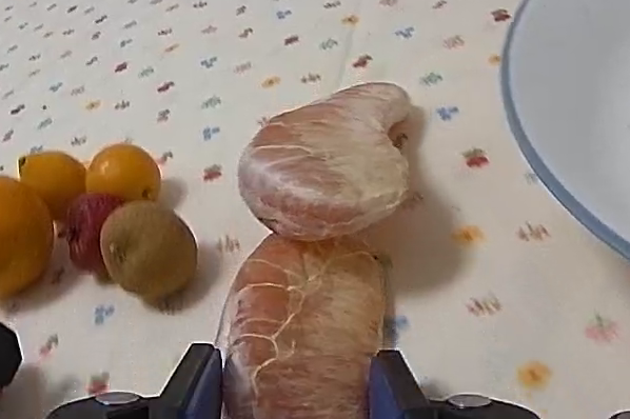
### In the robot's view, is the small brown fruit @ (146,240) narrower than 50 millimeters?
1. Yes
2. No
1. Yes

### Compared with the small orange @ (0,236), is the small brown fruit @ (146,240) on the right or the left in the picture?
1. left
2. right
2. right

